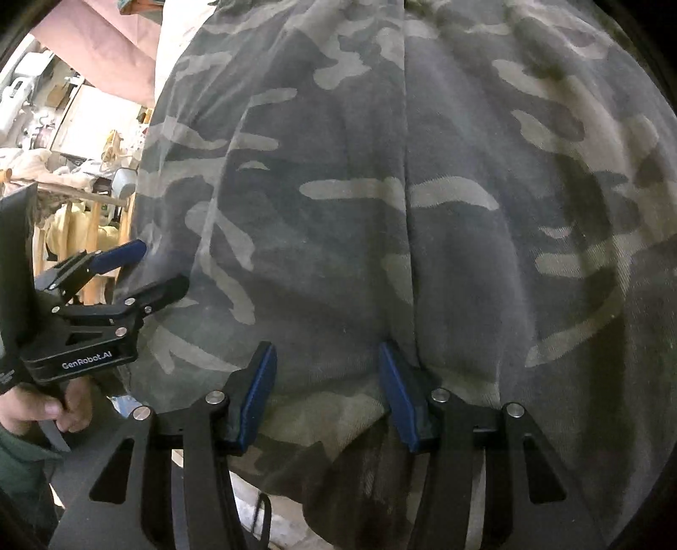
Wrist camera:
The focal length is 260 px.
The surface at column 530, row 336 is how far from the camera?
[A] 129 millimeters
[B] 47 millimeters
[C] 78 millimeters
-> C
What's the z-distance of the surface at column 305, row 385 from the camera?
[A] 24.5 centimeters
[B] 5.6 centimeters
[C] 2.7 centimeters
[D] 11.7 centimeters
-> D
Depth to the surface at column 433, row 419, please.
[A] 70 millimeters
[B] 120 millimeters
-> A
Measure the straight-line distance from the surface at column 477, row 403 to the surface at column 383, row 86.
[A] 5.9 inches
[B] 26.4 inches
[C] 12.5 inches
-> A
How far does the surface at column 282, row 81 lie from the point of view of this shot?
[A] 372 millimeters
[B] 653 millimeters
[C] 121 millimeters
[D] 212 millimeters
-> C
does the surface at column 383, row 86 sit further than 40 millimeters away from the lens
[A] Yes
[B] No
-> A
